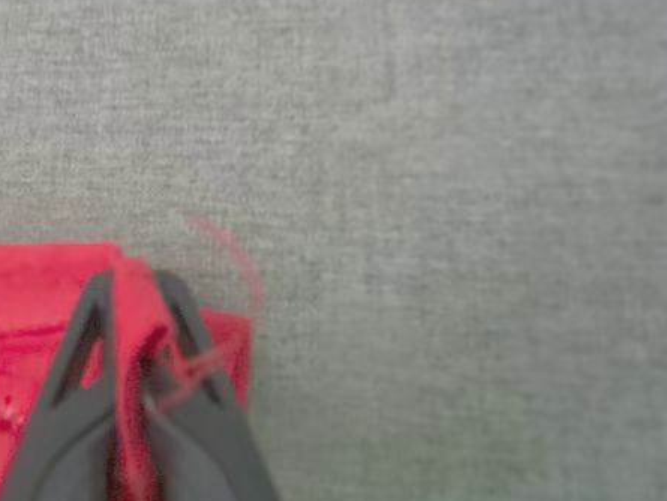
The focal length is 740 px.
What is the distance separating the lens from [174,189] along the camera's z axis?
0.15 meters

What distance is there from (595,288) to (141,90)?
0.313 ft

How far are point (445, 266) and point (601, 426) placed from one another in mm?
37

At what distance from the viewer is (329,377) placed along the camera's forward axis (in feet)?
0.46

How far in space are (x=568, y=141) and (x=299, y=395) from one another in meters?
0.07

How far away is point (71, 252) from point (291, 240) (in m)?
0.04

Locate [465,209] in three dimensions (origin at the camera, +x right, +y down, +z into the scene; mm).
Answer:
(24, -8, 150)

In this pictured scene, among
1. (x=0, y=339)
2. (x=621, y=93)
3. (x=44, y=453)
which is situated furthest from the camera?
(x=621, y=93)

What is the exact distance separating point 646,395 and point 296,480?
0.202 ft

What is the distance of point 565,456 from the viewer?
0.14m

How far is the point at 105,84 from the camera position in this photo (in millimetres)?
155

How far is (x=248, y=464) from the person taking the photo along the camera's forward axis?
0.233 ft

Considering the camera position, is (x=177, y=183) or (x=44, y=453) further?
(x=177, y=183)

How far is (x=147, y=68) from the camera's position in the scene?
0.16 meters

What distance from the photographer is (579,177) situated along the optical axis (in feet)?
0.50

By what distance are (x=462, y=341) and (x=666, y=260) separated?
0.04 meters

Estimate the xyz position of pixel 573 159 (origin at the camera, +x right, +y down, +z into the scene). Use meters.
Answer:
(0.043, -0.017, 0.154)

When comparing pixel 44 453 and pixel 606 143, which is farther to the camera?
pixel 606 143

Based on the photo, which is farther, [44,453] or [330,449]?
[330,449]

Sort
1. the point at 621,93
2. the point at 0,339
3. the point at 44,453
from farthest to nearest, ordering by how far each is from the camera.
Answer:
the point at 621,93 → the point at 0,339 → the point at 44,453

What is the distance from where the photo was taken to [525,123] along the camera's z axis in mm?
156

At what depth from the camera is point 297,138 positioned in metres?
0.15

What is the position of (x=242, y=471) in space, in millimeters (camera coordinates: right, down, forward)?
(-8, 21, 70)
